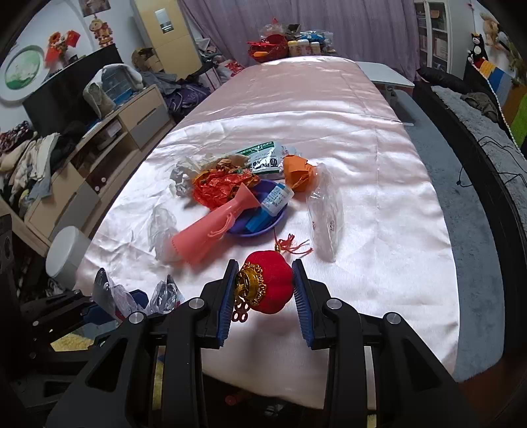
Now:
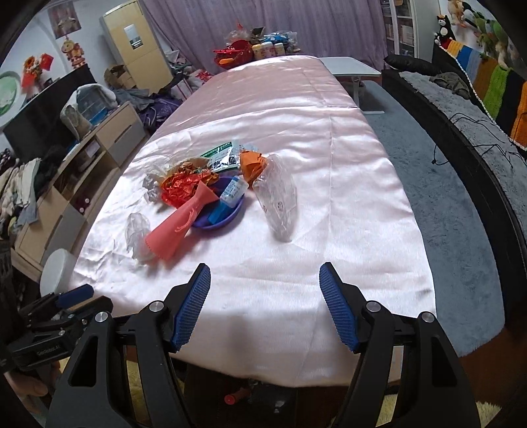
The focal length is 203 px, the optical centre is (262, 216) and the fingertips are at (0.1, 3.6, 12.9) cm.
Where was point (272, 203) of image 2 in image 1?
[326, 221]
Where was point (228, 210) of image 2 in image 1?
[270, 219]
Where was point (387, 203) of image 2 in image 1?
[429, 232]
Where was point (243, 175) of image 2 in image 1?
[286, 181]
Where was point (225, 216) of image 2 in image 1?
[265, 225]
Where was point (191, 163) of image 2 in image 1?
[230, 161]
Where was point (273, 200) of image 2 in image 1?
[327, 219]
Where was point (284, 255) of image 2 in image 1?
[327, 276]
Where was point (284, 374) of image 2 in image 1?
[309, 396]
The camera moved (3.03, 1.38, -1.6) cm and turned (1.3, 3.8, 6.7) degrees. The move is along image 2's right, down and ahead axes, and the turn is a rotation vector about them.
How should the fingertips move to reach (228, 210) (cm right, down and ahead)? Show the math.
Same point in image 1: (270, 219)
Lens distortion: small
Corrected for the turn = (270, 219) rotated by (-1.3, -3.8, -6.7) degrees = (257, 223)
Parallax in x = 257 - 228 = 29 px
Pixels from centre = 257 - 262 = -5 px
Depth = (focal length · move right - pixels from centre · move ahead) / parallax = (203 · 3.03 - (-5) · (-1.6)) / 29 = (615.09 - 8) / 29 = 607.09 / 29 = 20.9 cm
Right of the camera = (x - centre x) · depth / focal length = (228 - 262) · 20.9 / 203 = -3.5 cm
Down from the camera = (y - centre y) · depth / focal length = (210 - 216) · 20.9 / 203 = -0.6 cm
From the fingertips = (right, down, depth) - fingertips = (-3.5, -0.6, 20.9) - (0.1, 3.6, 12.9) = (-3.6, -4.2, 8.0) cm
If I closed now, would that point be between the fingertips? no
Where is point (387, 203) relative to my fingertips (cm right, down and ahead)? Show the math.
Same point in image 1: (429, 232)
Lens distortion: too large to triangulate
Estimated depth ≈ 18.0 cm
Right of the camera ≈ 12.8 cm
Down from the camera ≈ -1.4 cm
From the fingertips = (right, down, depth) - fingertips = (12.8, -1.4, 18.0) - (0.1, 3.6, 12.9) = (12.7, -5.0, 5.1) cm
If I closed now, would that point be between the fingertips? no
